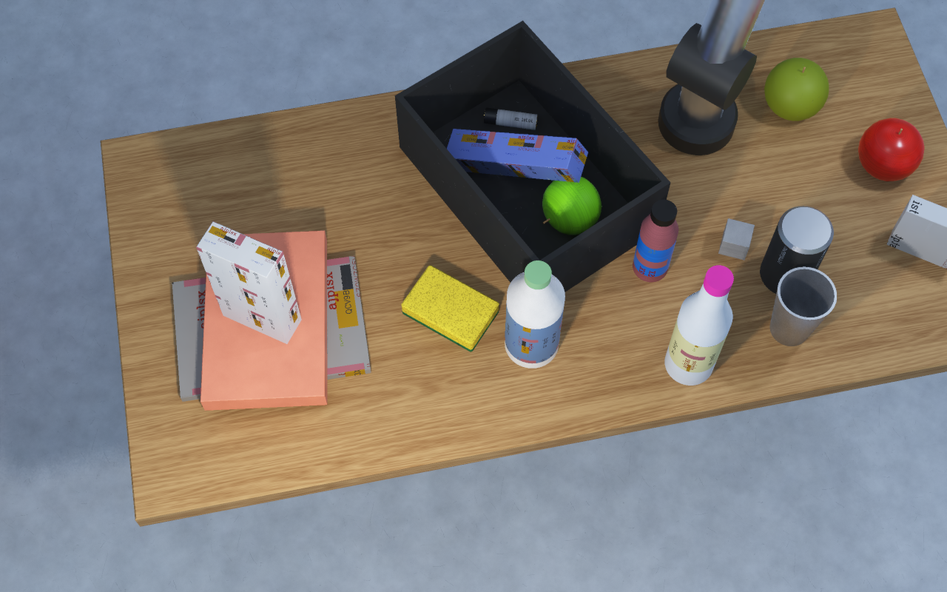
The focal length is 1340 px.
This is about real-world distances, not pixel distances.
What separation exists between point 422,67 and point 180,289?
1191 millimetres

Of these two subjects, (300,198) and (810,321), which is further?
(300,198)

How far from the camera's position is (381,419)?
1612 mm

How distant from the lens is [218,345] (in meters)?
1.609

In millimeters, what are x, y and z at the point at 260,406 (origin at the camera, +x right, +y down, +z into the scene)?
(-256, 132, 1601)

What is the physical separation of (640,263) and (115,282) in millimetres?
662

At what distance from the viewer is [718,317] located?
1486 millimetres

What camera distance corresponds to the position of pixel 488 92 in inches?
70.94

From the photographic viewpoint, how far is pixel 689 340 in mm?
1528

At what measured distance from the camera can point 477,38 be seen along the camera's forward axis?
2774 mm

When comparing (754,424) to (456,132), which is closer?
(456,132)

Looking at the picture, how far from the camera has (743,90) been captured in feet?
5.980

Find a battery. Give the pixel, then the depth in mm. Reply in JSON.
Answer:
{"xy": [510, 118], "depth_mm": 1777}

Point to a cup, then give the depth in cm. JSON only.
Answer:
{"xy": [803, 301], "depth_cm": 164.4}

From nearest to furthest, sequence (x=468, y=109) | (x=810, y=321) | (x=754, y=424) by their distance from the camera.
(x=810, y=321), (x=468, y=109), (x=754, y=424)

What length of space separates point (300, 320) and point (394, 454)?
0.652ft

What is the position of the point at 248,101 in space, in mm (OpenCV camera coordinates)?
(-456, -395, 2707)

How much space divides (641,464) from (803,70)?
0.871 meters

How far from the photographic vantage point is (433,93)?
1.715 m
